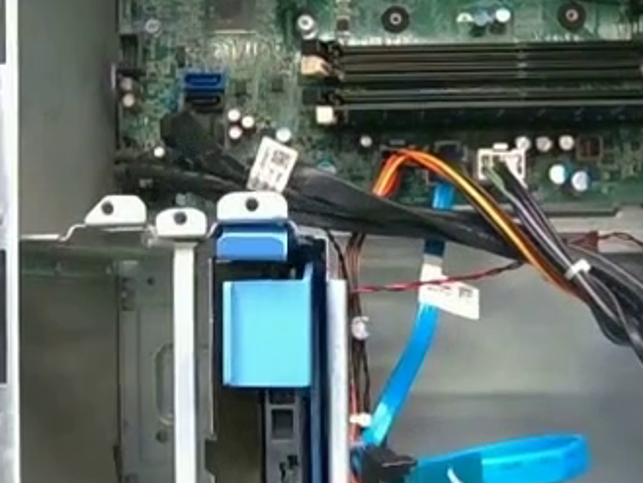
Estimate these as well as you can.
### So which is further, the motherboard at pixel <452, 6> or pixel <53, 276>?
the motherboard at pixel <452, 6>

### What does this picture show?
It shows the inside of an open computer case, with a green circuit board at the top, bundles of cables across the middle and blue and metal parts below.

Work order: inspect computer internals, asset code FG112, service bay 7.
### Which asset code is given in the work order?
FG112

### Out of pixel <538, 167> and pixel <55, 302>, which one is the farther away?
pixel <538, 167>

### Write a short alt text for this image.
Cables and a circuit board inside an open desktop computer.

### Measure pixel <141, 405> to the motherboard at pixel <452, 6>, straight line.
approx. 0.221 m

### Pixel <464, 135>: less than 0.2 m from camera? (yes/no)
no

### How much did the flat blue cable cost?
The photo can't tell me that.

